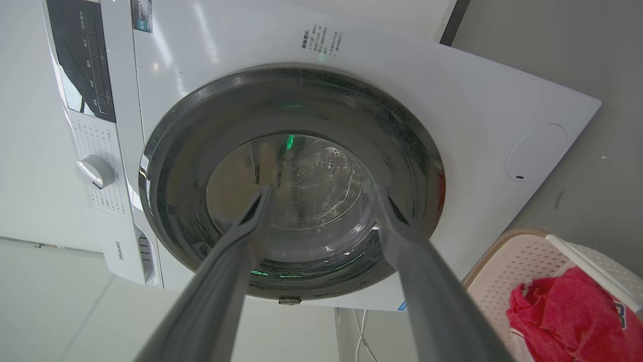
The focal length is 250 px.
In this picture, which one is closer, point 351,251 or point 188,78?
point 188,78

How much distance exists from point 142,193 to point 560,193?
73.1 centimetres

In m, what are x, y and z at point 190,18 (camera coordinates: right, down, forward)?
(-0.157, -0.192, 0.292)

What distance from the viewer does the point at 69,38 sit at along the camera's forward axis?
318mm

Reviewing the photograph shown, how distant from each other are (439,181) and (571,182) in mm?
274

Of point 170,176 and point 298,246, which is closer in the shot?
point 170,176

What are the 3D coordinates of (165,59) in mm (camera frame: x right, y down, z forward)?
(-204, -156, 320)

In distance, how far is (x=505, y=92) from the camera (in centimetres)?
35.2

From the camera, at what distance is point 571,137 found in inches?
15.98

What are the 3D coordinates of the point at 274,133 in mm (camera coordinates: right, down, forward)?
(-63, -62, 344)

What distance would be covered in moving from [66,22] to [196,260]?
40.8cm

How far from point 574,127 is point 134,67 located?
26.93 inches

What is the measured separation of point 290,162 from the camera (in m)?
0.439

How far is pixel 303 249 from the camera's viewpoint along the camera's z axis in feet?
1.820

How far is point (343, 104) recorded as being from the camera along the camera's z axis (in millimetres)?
310

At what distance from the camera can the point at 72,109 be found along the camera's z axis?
1.215 feet

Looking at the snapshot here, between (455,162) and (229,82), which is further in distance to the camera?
(455,162)

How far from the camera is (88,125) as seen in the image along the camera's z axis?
1.247ft

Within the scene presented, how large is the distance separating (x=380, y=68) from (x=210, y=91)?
21.4 centimetres

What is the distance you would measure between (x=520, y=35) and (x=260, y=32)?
0.658m

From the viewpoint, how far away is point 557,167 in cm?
45.7
